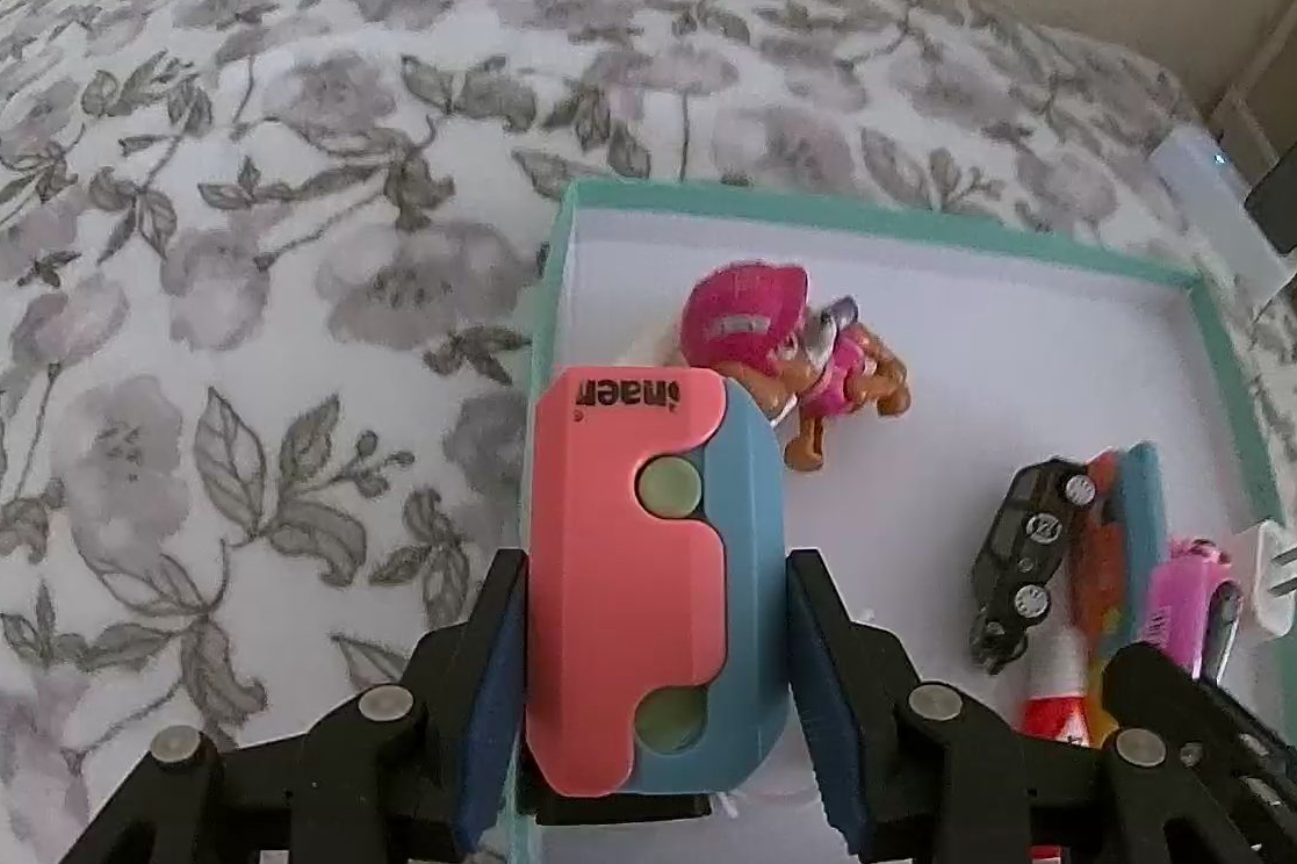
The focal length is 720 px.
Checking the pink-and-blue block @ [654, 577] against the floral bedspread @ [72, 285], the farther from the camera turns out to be the floral bedspread.
